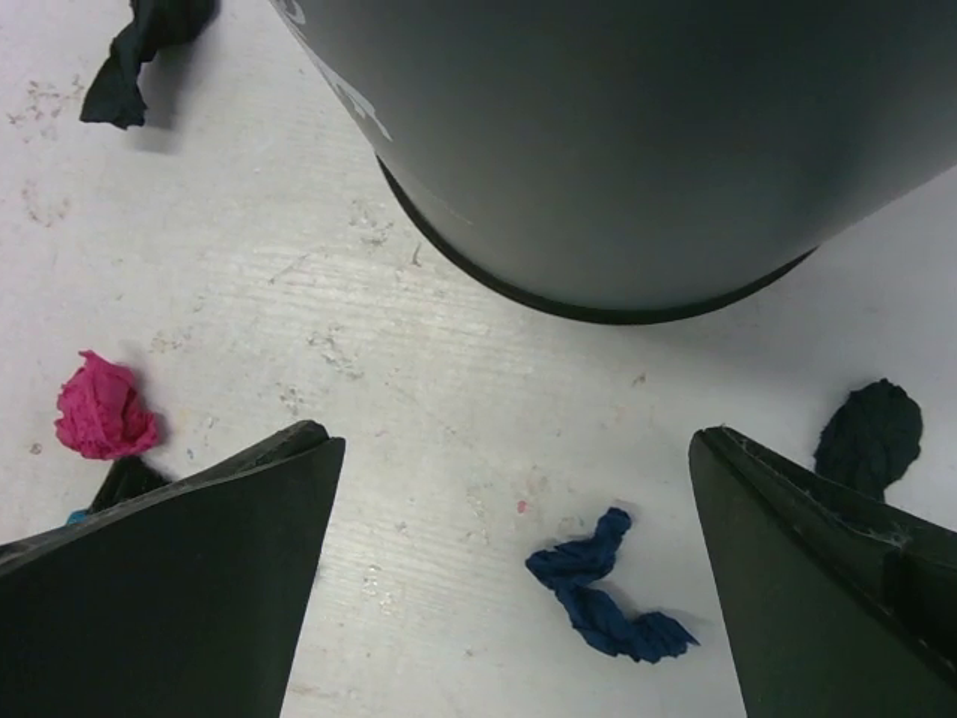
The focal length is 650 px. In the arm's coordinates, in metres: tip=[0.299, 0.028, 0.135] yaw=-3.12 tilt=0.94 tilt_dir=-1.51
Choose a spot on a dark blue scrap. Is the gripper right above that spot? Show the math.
Dark blue scrap: pixel (567, 567)
Where the gripper would land: (532, 421)
Error right in the image ≈ 0.015 m
Error up in the image ≈ -0.060 m
Image right, in the arm's axes = (cos(yaw), sin(yaw)) = (cos(-3.12), sin(-3.12)) = (-1.000, -0.022)
Image up, in the arm's axes = (-sin(yaw), cos(yaw)) = (0.022, -1.000)
Move = error right * image right + error up * image up = 0.015 * (-1.000, -0.022) + (-0.060) * (0.022, -1.000) = (-0.016, 0.060) m
Goal = tip + move = (0.299, 0.028) + (-0.016, 0.060) = (0.283, 0.088) m
Distance to move = sqrt((-0.016)^2 + 0.060^2) = 0.062 m
Lined up (within 0.02 m)? 0.062 >= 0.02, so no
